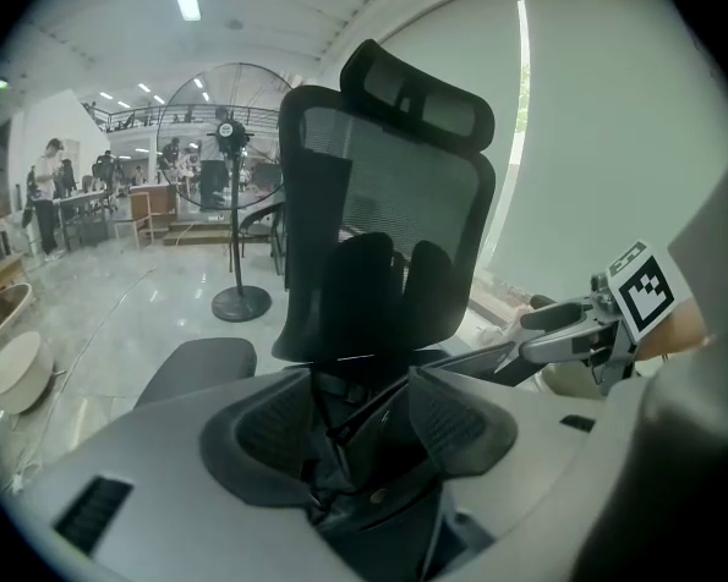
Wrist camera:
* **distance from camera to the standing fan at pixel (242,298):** 121 cm
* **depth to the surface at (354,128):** 26 cm
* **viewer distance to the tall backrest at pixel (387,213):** 34 cm
